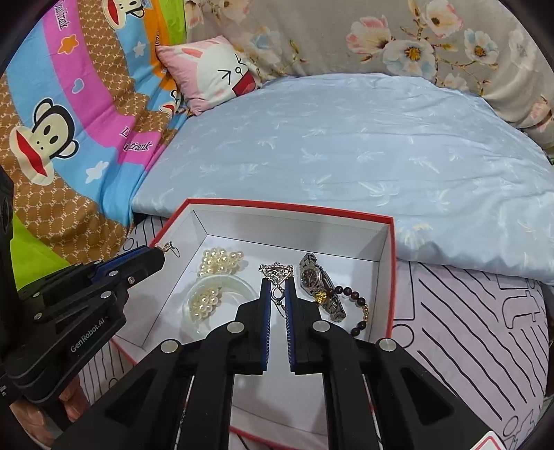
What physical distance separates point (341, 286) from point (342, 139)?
10.12 inches

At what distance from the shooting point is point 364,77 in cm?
61.1

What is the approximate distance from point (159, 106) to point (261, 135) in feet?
1.381

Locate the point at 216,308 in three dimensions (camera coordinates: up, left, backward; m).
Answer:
(-0.078, 0.064, -0.208)

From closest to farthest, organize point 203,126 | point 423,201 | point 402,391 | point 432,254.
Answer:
point 402,391 < point 432,254 < point 423,201 < point 203,126

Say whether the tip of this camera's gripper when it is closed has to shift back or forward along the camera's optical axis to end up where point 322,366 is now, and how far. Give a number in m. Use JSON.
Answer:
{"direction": "back", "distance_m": 0.066}

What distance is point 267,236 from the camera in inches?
9.42

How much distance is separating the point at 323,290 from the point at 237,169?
0.224 metres

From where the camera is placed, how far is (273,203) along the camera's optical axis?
0.207 meters

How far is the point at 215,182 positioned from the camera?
0.992 feet

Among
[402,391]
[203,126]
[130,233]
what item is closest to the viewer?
[402,391]

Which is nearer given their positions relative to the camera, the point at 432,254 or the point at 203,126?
the point at 432,254

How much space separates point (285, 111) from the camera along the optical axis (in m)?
0.471

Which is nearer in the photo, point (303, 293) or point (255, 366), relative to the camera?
point (255, 366)

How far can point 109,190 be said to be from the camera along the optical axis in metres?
0.346

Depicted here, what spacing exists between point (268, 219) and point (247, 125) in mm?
332

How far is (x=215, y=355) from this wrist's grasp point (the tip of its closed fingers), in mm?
73

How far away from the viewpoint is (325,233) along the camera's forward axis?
205mm

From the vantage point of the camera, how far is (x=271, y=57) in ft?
2.287

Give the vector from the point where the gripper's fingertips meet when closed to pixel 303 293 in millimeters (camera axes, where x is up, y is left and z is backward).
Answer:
(-22, -24, -75)

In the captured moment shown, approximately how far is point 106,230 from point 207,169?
0.848ft

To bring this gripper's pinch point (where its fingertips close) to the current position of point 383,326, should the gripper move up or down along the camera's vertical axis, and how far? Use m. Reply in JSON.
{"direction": "down", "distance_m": 0.026}

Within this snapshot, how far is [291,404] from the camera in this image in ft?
0.439

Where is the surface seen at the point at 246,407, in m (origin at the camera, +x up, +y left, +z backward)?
(-0.148, 0.027, -0.136)

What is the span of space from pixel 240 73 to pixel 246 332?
93.1 cm

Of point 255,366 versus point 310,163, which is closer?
point 255,366

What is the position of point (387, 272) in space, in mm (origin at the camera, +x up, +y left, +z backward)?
(-31, -85, -149)
